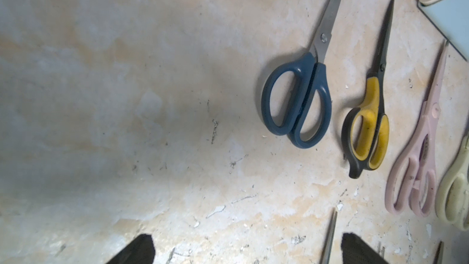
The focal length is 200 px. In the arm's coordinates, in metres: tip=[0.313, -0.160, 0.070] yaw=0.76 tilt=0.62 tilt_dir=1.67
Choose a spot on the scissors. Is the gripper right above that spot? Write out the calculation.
Scissors: pixel (308, 67)
Going straight down, the gripper lands at: (221, 203)
Gap right in the image ≈ 0.068 m
Gap up in the image ≈ 0.099 m
Image right, in the arm's axes = (cos(yaw), sin(yaw)) = (cos(0.76), sin(0.76)) = (0.725, 0.689)
Image up, in the arm's axes = (-sin(yaw), cos(yaw)) = (-0.689, 0.725)
Move = gap right × image right + gap up × image up = 0.068 × (0.725, 0.689) + 0.099 × (-0.689, 0.725) = (-0.019, 0.119) m
New position = tip + move = (0.313, -0.160) + (-0.019, 0.119) = (0.294, -0.041) m
Length of the move = √((-0.019)² + 0.119²) = 0.121 m
Lined up (within 0.02 m)? 0.121 ≥ 0.02, so no
